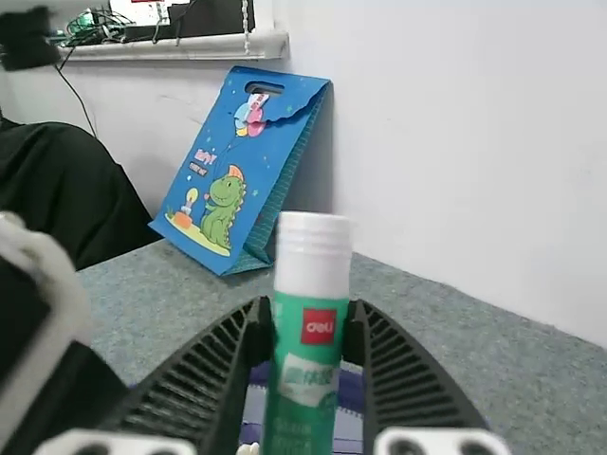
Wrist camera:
camera-nearest of the glue stick and the blue gift bag: glue stick
length (the blue gift bag) (cm): 26
